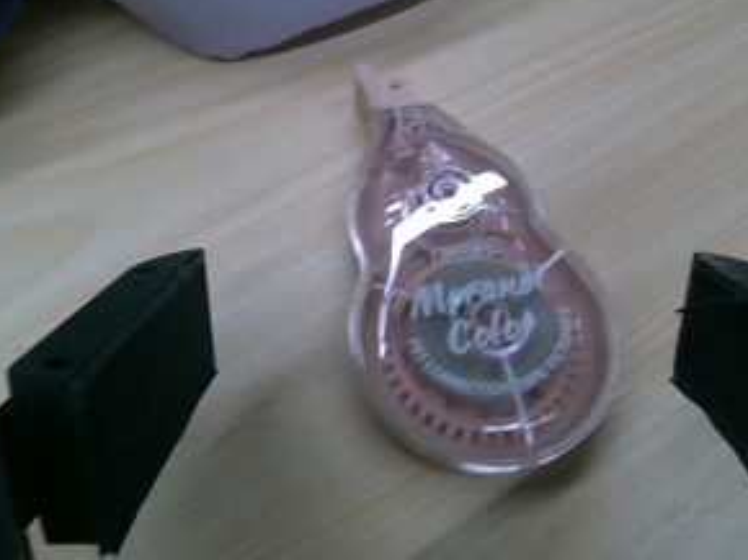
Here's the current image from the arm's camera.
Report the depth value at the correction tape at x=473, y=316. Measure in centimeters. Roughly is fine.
The correction tape at x=473, y=316 is at a depth of 11 cm.
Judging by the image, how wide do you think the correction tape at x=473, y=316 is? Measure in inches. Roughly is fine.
Measured across, the correction tape at x=473, y=316 comes to 2 in.
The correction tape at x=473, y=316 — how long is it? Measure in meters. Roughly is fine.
The maximum extent of the correction tape at x=473, y=316 is roughly 0.07 m.
